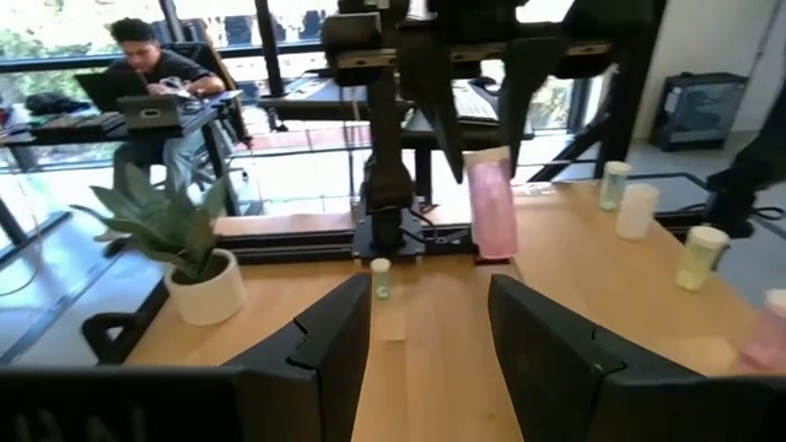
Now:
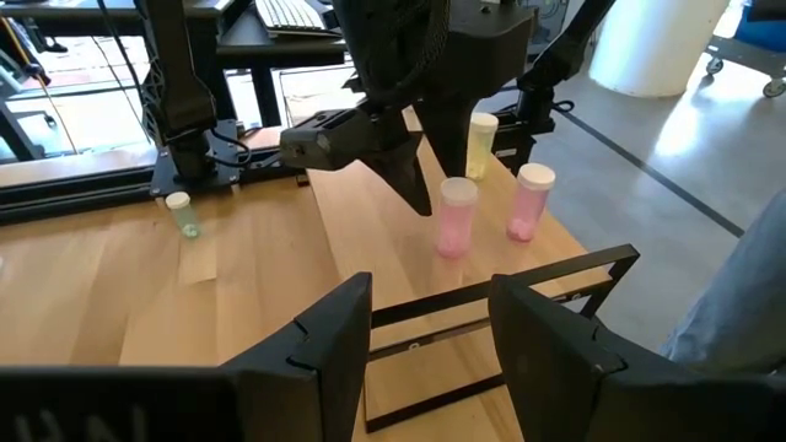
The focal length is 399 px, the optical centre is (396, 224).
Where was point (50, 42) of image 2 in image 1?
[279, 123]
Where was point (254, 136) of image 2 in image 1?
[431, 212]
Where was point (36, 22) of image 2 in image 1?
[275, 110]
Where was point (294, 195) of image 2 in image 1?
[470, 272]
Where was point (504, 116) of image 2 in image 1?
[687, 215]
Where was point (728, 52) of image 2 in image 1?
out of view
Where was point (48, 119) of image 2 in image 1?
[244, 174]
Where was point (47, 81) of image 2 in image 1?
[250, 145]
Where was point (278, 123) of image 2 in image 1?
[430, 197]
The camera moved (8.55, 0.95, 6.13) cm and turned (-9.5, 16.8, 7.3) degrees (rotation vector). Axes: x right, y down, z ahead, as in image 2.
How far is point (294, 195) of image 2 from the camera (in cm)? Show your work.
Match in image 1: (470, 272)
Lens distortion: small
With the camera's turn undone = (470, 272) rotated by (9.5, -16.8, -7.3) degrees = (353, 203)
Parallax in x = 353 - 294 = 59 px
Pixels from centre = 353 - 396 = -43 px
Depth = (focal length * move right - pixels from centre * move ahead) / parallax = (399 * 8.55 - (-43) * 6.13) / 59 = (3411.45 - (-263.59)) / 59 = 3675.04 / 59 = 62.3 cm
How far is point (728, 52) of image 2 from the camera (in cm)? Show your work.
Match in image 1: out of view, so can't triangulate
Estimated depth ~ 308.0 cm
